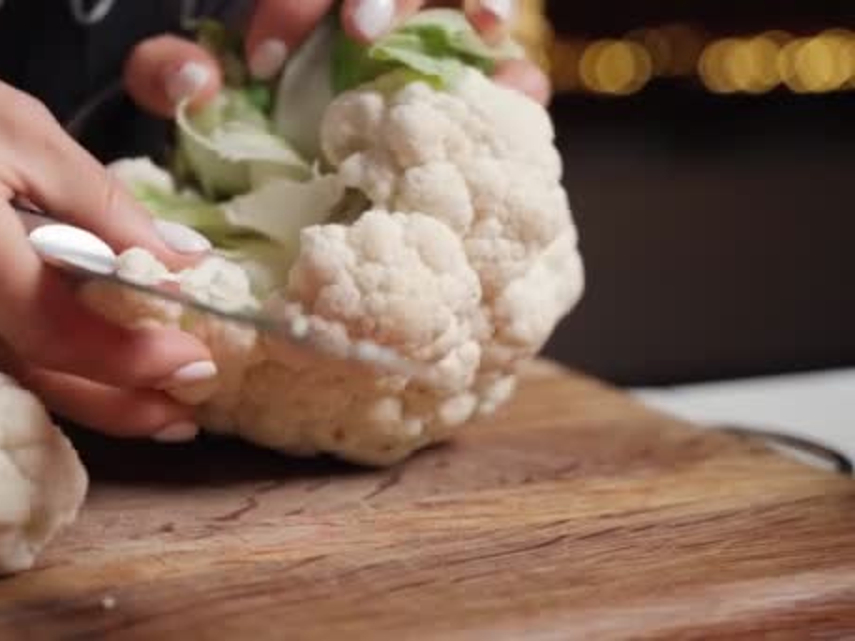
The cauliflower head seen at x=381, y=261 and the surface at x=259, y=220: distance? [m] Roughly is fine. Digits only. 0.07
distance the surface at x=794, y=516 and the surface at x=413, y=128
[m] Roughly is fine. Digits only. 0.17
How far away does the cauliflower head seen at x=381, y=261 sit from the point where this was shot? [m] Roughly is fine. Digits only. 0.65
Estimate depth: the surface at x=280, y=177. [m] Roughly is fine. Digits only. 0.72
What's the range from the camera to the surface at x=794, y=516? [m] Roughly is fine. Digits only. 0.67
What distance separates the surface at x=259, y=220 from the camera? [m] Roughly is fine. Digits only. 0.70
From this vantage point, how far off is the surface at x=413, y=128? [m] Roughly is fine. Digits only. 0.68
